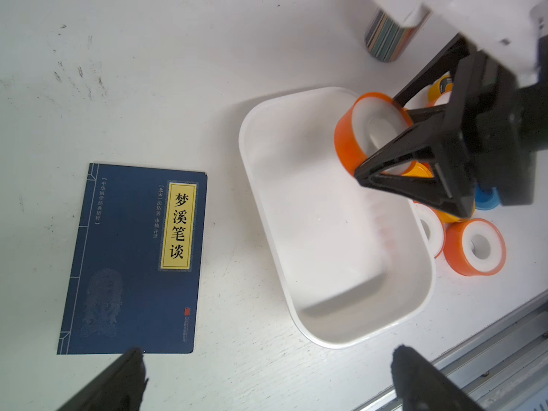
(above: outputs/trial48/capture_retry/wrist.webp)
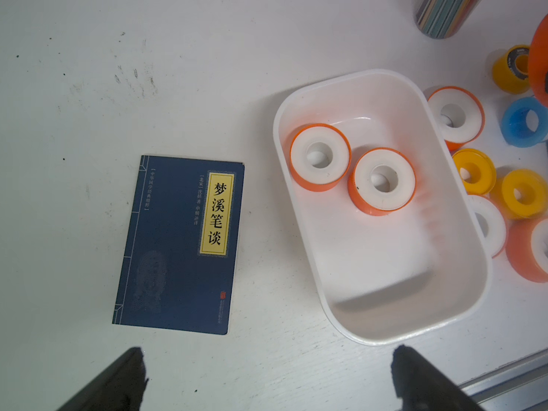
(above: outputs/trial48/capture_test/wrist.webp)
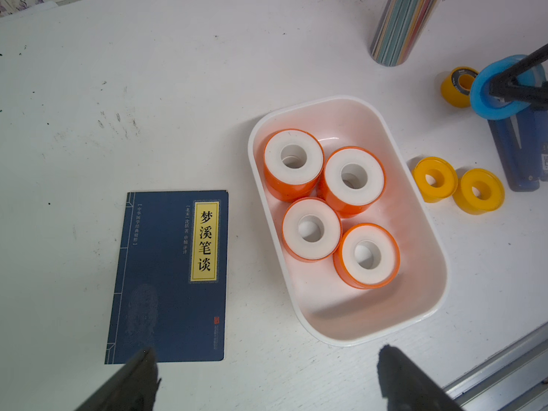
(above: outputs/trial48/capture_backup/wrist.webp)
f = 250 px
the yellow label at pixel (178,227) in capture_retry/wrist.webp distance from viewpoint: 27.7 cm
